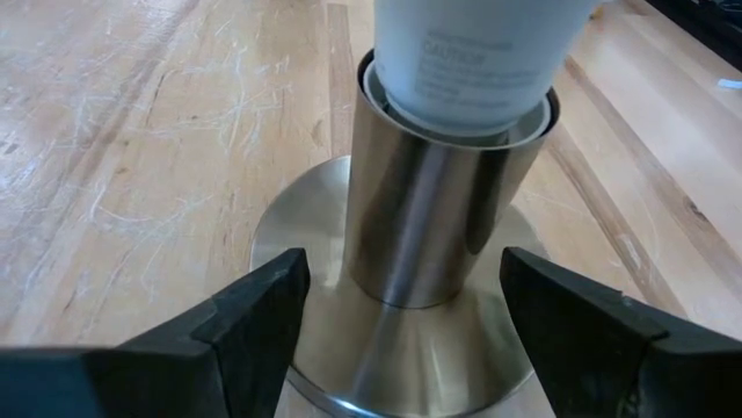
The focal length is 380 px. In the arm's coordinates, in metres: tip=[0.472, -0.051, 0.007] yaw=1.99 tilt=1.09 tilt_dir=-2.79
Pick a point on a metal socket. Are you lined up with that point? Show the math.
Metal socket: pixel (434, 221)
Going straight down, the gripper lands at: (404, 274)
Error right in the picture ≈ 0.003 m
Error up in the picture ≈ 0.000 m
Picture right, in the arm's axes = (cos(yaw), sin(yaw)) = (cos(1.99), sin(1.99)) = (-0.407, 0.913)
Picture up, in the arm's axes = (-sin(yaw), cos(yaw)) = (-0.913, -0.407)
Move = error right × picture right + error up × picture up = 0.003 × (-0.407, 0.913) + 0.000 × (-0.913, -0.407) = (-0.001, 0.003) m
Goal = tip + move = (0.472, -0.051) + (-0.001, 0.003) = (0.471, -0.048) m
Length of the move = √((-0.001)² + 0.003²) = 0.003 m
Lined up (within 0.02 m)? 0.003 < 0.02, so yes
